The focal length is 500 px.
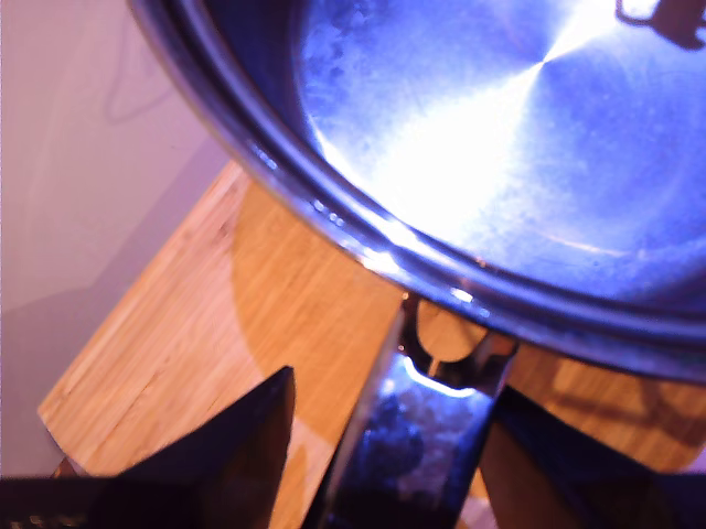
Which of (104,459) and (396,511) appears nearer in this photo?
(396,511)

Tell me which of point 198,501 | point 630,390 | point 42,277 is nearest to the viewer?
point 198,501

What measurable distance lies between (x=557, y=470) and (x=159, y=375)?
220 millimetres

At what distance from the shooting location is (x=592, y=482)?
7.4cm

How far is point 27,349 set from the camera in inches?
12.88

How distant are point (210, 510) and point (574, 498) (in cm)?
5.7

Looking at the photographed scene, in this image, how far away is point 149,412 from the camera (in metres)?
0.25

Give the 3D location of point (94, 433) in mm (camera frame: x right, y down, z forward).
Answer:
(-137, 81, 254)

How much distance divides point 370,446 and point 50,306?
319mm

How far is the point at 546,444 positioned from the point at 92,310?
0.32 metres

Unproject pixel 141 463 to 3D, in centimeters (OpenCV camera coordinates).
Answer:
(-3.8, 3.2, 8.6)

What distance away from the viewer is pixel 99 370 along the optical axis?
0.862 ft

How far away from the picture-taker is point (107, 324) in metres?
0.27

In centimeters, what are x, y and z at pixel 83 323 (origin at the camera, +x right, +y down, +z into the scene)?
(-18.6, 3.2, 33.1)

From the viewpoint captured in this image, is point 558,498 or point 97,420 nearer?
point 558,498

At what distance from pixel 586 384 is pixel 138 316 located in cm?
21.9

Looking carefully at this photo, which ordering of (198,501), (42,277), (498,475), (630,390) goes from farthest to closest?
(42,277) > (630,390) > (498,475) > (198,501)

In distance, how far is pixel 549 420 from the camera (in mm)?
97

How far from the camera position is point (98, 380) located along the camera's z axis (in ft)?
0.86

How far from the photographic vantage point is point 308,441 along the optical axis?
0.23 meters

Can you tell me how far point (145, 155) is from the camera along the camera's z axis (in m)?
0.34

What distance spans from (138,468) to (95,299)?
0.29 m

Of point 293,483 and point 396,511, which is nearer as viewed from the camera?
point 396,511
